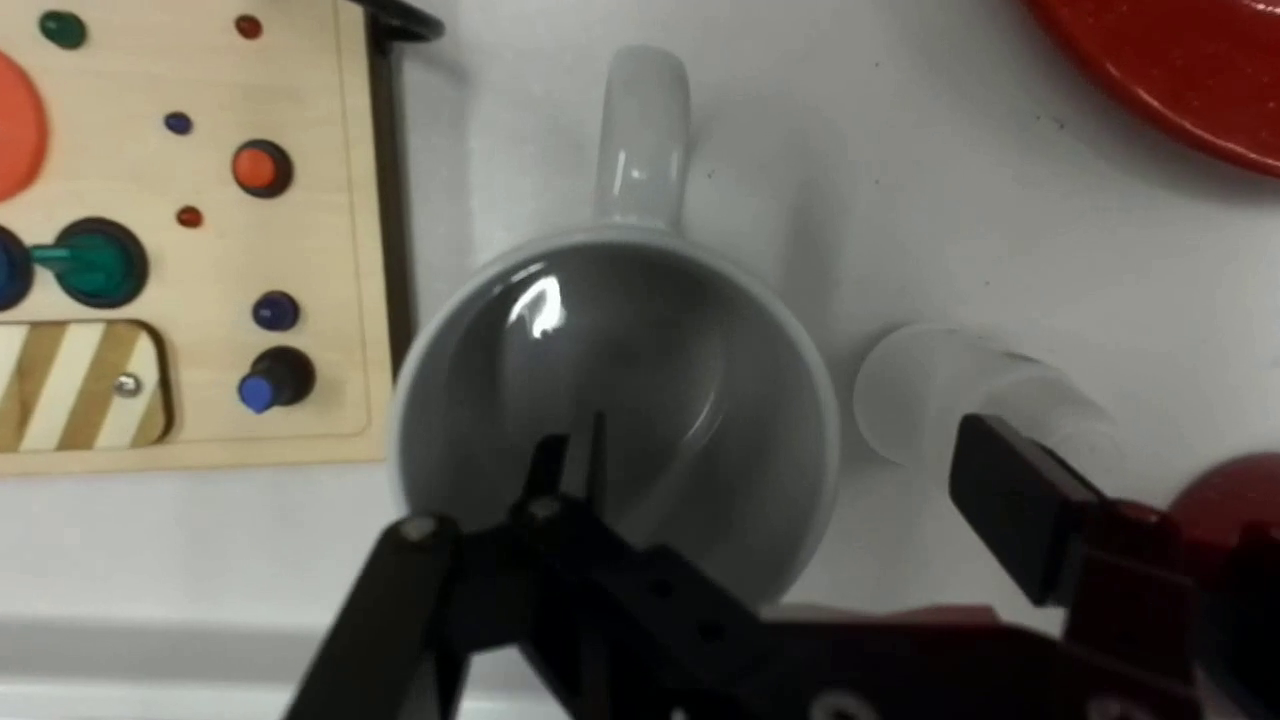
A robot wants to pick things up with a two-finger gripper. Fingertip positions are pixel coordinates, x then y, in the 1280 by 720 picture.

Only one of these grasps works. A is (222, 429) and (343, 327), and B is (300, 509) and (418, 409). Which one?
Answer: A

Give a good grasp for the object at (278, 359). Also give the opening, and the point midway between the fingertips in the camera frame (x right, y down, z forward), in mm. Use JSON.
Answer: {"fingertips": [[252, 313], [315, 438]], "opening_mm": 35, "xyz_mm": [-90, 4, 185]}

